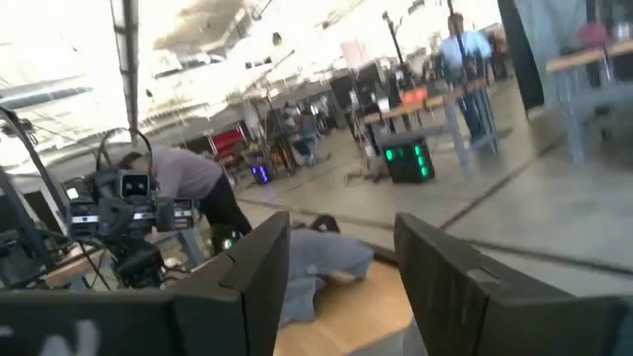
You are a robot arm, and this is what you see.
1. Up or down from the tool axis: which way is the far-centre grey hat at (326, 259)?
Shift down.
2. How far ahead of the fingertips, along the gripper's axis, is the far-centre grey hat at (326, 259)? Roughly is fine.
13 inches in the pointing direction.
